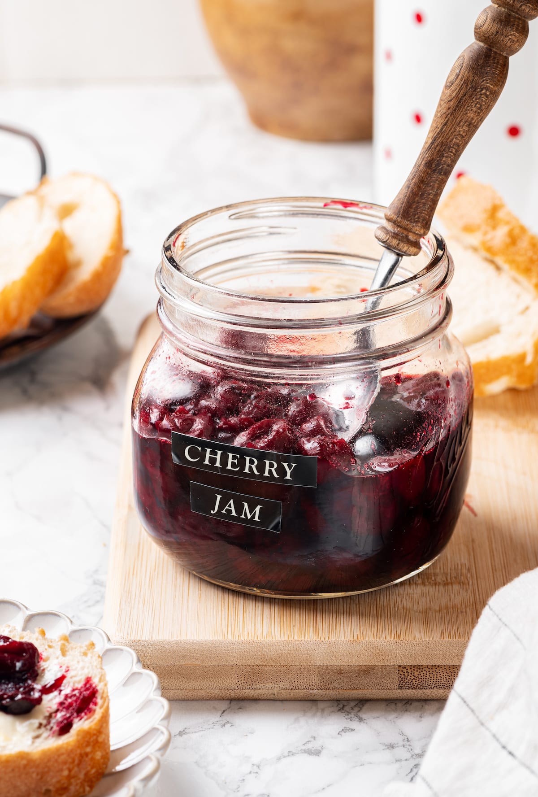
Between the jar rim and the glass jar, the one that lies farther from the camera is the jar rim.
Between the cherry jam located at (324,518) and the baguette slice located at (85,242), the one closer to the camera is the cherry jam.
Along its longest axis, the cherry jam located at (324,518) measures 8.8 centimetres.
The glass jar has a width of 9.0 centimetres.
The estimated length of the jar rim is 8.1 centimetres.
